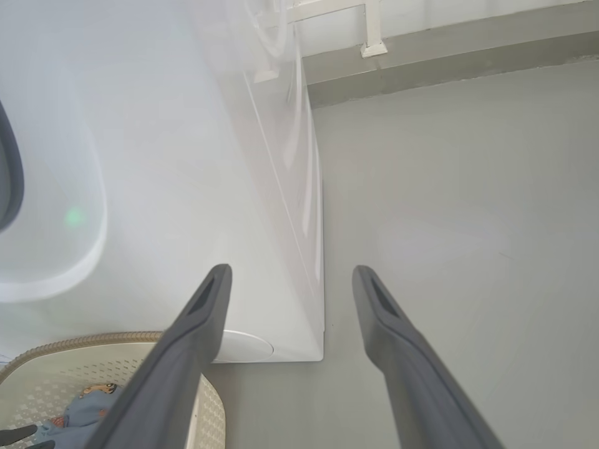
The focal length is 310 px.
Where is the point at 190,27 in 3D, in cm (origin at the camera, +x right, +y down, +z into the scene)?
(-4.7, -8.5, 13.5)

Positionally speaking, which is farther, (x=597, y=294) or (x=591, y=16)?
(x=591, y=16)

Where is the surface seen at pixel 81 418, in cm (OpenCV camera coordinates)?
(-26.7, 23.8, 33.8)

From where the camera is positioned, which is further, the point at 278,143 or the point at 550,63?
the point at 550,63

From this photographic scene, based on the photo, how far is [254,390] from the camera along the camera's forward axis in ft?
1.273

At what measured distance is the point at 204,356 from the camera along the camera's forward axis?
0.078 meters

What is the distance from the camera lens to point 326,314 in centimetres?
44.3

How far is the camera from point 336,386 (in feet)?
1.222

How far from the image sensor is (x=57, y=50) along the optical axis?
0.139 m

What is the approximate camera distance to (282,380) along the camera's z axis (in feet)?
1.282

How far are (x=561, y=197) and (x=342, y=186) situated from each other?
36.8 centimetres

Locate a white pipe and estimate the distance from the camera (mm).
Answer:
(370, 43), 932 mm

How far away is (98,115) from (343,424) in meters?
0.377

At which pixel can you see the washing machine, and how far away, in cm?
[165, 156], 17.6 cm

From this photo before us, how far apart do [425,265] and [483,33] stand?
796 mm

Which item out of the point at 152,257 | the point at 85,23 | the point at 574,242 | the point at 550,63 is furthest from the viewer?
the point at 550,63

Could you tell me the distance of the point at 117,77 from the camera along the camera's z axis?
0.482ft

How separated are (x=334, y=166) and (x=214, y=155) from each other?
1.871 ft

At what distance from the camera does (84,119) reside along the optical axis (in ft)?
0.534
